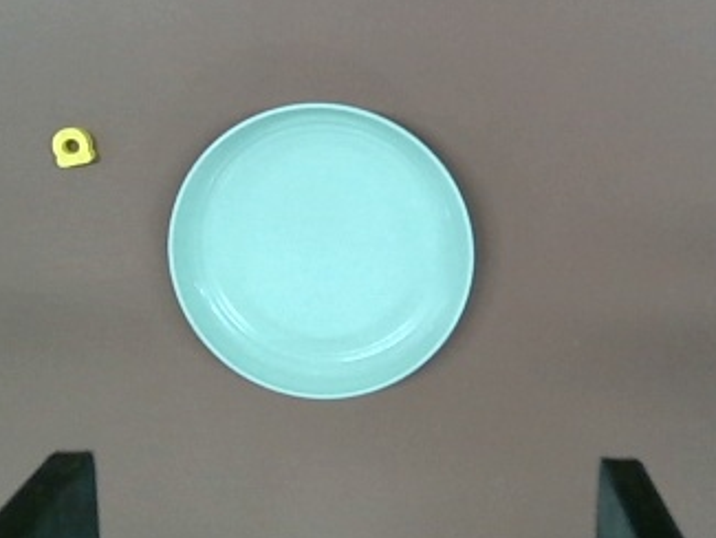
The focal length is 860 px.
### how far till the fingertips are even with the green plate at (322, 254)
a: 0.614 m
b: 0.407 m
b

### Right or left: which way to slide the gripper toward the green plate?
a: right
b: left
b

